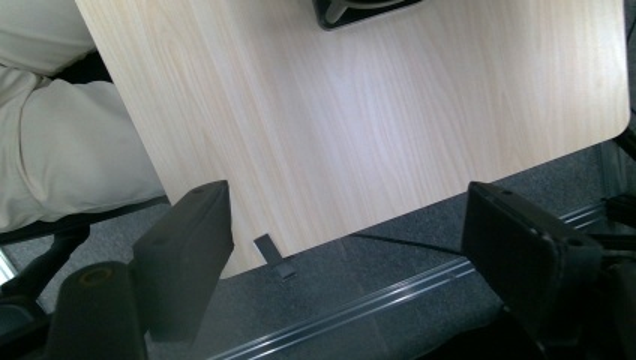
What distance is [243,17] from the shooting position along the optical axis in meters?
0.351

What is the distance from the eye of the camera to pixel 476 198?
0.283 ft

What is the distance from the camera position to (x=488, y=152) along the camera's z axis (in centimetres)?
42.0

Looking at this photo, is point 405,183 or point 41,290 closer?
point 405,183

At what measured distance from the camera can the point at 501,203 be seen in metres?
0.079

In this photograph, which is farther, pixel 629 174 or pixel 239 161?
pixel 629 174

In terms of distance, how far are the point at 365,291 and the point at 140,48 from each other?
110.0 cm

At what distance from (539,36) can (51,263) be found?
0.764m

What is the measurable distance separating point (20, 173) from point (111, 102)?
0.142 m

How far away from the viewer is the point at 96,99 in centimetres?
45.1

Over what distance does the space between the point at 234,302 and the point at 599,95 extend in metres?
1.154

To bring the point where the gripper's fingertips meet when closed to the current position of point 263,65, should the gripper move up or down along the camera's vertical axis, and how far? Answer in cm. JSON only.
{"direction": "up", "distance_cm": 13.5}

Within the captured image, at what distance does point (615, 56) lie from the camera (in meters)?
0.406

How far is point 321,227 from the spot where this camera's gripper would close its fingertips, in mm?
313

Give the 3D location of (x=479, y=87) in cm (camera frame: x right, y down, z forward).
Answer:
(19.9, -11.3, 39.8)

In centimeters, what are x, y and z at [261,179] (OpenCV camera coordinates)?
(-6.8, 0.0, 39.7)

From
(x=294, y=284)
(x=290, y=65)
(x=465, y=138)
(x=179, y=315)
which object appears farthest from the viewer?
(x=294, y=284)

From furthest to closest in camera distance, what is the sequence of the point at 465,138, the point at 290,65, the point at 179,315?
the point at 465,138 > the point at 290,65 > the point at 179,315

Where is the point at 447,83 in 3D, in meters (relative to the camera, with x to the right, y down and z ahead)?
(0.157, -0.116, 0.393)

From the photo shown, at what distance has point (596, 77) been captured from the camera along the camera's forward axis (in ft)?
1.344

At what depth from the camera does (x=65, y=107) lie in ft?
1.429

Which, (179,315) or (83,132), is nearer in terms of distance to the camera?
(179,315)

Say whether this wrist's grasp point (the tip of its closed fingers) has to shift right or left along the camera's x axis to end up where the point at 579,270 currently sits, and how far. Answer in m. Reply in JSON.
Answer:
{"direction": "right", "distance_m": 0.041}

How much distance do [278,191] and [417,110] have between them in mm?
197

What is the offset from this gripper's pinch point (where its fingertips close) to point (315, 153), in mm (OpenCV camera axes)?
(-11, -38, 285)

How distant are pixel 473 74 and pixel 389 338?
116.7 centimetres

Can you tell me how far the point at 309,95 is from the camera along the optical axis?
37.9 cm
